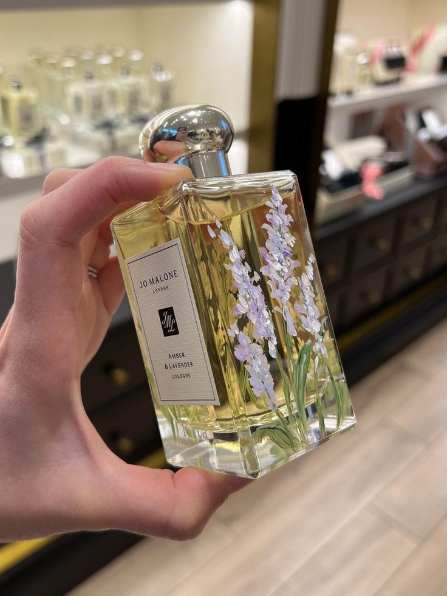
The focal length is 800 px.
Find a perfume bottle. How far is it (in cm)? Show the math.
Pixel: (229, 306)
Edge pixels: (181, 109), (269, 470)
Span in the image = √((269 - 181)² + (470 - 109)²) = 372 px
Physical span ≈ 13.4 cm
Depth = focal length · physical span / span in the image = 800 · 13.4 / 372 = 28.8 cm
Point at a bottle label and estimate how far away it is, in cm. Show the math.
Pixel: (172, 327)
Edge pixels: (152, 249), (191, 403)
Span in the image = √((191 - 152)² + (403 - 249)²) = 159 px
Physical span ≈ 5.7 cm
Depth = focal length · physical span / span in the image = 800 · 5.7 / 159 = 28.7 cm
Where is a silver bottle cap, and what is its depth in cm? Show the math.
Pixel: (189, 139)
Edge pixels: (141, 133), (231, 144)
Span in the image = √((231 - 141)² + (144 - 133)²) = 91 px
Physical span ≈ 3.1 cm
Depth = focal length · physical span / span in the image = 800 · 3.1 / 91 = 27.3 cm
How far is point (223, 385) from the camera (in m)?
0.285
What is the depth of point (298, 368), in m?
0.299
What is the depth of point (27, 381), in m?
0.281
